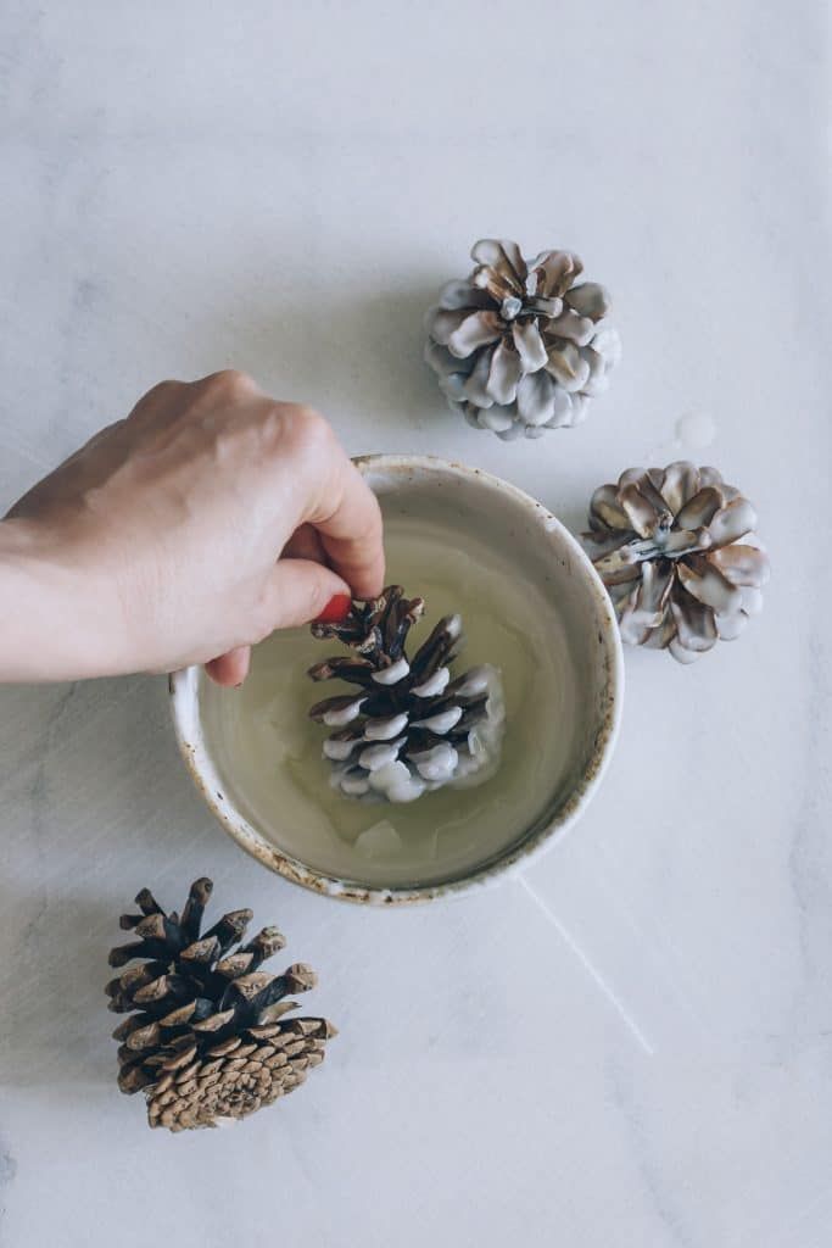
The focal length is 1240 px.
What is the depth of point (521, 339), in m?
0.541
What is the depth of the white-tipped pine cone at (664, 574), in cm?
54.3
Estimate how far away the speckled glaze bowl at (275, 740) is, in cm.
48.5
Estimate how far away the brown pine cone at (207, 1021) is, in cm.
50.8
